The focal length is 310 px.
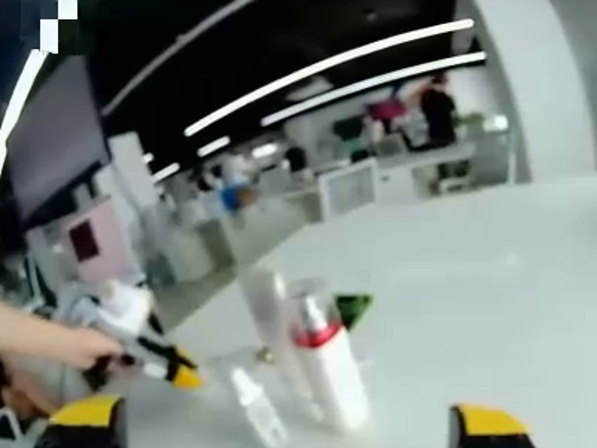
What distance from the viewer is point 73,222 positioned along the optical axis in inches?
31.58

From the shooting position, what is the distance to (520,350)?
0.279 metres

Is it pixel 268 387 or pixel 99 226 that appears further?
pixel 99 226

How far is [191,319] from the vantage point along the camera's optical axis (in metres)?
0.726

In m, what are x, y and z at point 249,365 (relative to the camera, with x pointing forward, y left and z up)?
(0.453, 0.076, -0.219)

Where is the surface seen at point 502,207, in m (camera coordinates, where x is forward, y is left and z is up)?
(0.750, -0.566, 0.062)

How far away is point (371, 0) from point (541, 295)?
4124 millimetres

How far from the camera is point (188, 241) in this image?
11.992ft

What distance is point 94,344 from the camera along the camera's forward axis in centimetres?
33.7

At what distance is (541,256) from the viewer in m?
0.445

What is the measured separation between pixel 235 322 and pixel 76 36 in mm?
2917

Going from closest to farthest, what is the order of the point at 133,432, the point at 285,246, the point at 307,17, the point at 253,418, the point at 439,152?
the point at 253,418
the point at 133,432
the point at 285,246
the point at 439,152
the point at 307,17

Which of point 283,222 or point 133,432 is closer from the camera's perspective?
point 133,432

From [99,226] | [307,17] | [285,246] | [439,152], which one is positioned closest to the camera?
[99,226]

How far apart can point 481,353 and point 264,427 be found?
26.1 cm

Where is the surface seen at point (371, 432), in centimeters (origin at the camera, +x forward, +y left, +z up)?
(25.9, -7.5, -20.5)

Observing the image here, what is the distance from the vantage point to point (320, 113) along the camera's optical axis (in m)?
5.493

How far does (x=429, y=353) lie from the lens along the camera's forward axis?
347 millimetres

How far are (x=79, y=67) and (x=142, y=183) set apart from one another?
163.94 inches

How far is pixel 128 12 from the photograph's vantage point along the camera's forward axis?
79.60 inches

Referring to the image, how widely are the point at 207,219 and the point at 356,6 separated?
3.243 m

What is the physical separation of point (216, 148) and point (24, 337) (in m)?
5.802

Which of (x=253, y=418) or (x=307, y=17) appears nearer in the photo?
(x=253, y=418)
